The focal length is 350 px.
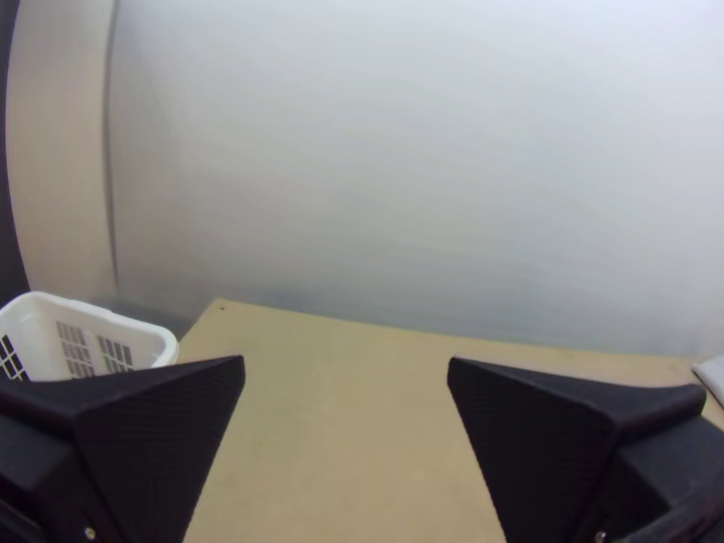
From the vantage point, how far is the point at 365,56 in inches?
19.14

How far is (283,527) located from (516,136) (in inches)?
24.39

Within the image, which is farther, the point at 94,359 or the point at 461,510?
the point at 94,359

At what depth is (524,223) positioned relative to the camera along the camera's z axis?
572 mm

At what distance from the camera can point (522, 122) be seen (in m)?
0.502

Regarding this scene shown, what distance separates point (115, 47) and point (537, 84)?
84.1 cm

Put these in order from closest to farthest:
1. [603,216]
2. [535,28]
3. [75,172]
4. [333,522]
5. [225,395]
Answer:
[225,395] → [333,522] → [535,28] → [603,216] → [75,172]

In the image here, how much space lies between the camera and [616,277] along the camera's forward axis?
586 mm

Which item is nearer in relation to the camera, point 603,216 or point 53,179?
point 603,216

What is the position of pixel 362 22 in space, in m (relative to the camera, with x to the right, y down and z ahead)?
(0.006, -0.407, 0.461)

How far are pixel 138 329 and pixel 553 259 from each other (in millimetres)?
712

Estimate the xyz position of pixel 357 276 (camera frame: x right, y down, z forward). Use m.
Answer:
(-0.008, 0.008, 0.645)

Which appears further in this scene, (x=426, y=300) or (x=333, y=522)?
(x=426, y=300)

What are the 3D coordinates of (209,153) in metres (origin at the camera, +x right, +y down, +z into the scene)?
(-0.282, -0.223, 0.577)

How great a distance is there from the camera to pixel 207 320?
1.576ft

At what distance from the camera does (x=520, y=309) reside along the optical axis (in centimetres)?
63.8

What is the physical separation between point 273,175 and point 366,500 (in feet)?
1.709

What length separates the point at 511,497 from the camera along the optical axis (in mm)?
66

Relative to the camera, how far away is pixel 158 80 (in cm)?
52.1

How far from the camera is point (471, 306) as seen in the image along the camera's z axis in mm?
646

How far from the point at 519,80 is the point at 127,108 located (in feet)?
2.482

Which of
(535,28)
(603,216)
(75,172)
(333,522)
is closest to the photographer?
(333,522)

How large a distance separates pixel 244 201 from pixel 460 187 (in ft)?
1.266
